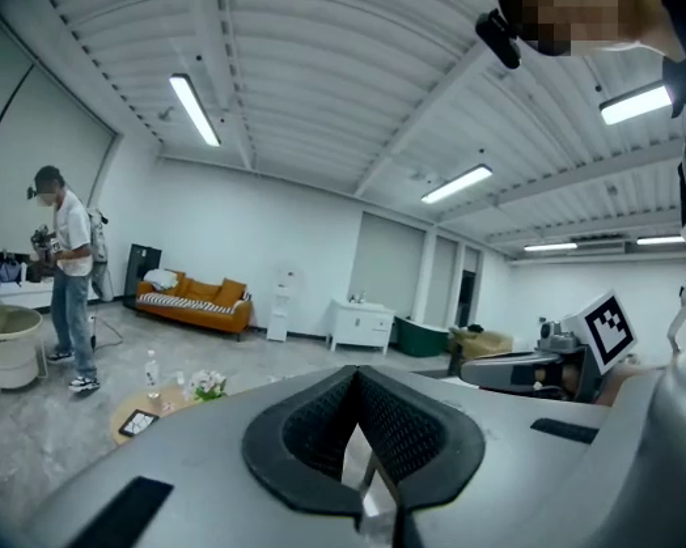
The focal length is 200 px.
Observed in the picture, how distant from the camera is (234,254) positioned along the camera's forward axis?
3.10m

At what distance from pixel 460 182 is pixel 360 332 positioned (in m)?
2.61

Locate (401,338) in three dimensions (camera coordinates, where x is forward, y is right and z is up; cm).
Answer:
(349.3, 107.3, -119.8)

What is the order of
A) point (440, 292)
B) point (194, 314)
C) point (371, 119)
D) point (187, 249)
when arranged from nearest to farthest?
point (371, 119), point (194, 314), point (187, 249), point (440, 292)

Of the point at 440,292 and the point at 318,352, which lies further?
the point at 440,292

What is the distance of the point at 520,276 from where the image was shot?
4431 millimetres

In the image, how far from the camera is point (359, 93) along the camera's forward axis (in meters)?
1.46

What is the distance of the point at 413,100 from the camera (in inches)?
55.02

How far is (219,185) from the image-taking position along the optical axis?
2.99m

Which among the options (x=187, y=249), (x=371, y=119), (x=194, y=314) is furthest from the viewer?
(x=187, y=249)

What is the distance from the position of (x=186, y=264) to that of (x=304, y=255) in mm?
2045

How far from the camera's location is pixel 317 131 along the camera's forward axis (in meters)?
2.13

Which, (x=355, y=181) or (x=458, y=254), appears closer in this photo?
(x=355, y=181)

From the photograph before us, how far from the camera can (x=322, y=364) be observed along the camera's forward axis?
2.50m

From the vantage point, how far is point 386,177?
2.90 meters

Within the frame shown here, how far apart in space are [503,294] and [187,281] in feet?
23.81

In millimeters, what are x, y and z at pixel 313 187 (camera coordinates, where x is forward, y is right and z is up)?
(3415, -545, 1573)

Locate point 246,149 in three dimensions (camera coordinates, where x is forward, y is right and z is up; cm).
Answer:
(247.9, -143.2, 181.9)

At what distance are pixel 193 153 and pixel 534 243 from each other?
7.14 m

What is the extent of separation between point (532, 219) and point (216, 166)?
230.99 inches

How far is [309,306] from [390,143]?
276.4 centimetres

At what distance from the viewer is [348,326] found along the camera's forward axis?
311.5 cm
